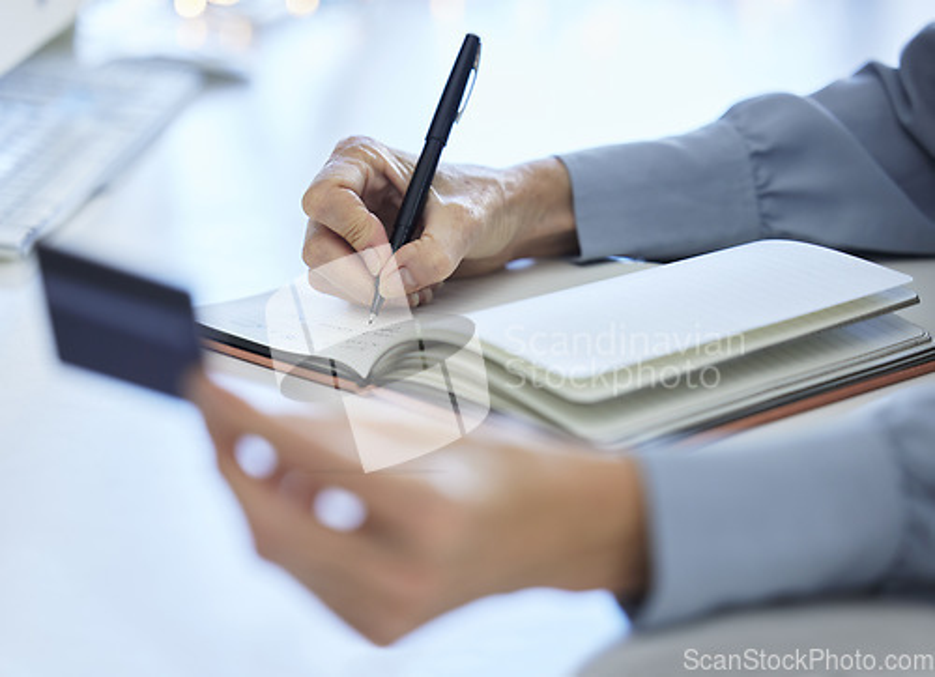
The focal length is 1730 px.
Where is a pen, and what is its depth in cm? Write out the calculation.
Position in the image: (432, 150)
Edges: (369, 322), (474, 38)
Size in the image = sqrt((474 - 369)^2 + (322 - 38)^2) = 303 px
Physical size: about 13.5 cm
Distance = focal length * physical size / size in the image = 1730 * 13.5 / 303 = 77.1 cm
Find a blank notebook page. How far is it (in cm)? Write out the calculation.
Position in the image: (677, 307)
Edges: (487, 341), (909, 277)
Size in the image = sqrt((909 - 487)^2 + (341 - 277)^2) = 427 px
Physical size: about 15.9 cm
Distance = focal length * physical size / size in the image = 1730 * 15.9 / 427 = 64.4 cm
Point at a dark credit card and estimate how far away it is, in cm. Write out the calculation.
Position in the image: (118, 322)
Edges: (40, 264), (193, 365)
Size in the image = sqrt((193 - 40)^2 + (365 - 264)^2) = 183 px
Physical size: about 5.8 cm
Distance = focal length * physical size / size in the image = 1730 * 5.8 / 183 = 54.8 cm
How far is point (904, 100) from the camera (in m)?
0.85
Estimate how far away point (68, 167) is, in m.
1.01
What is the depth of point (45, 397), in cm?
70.3
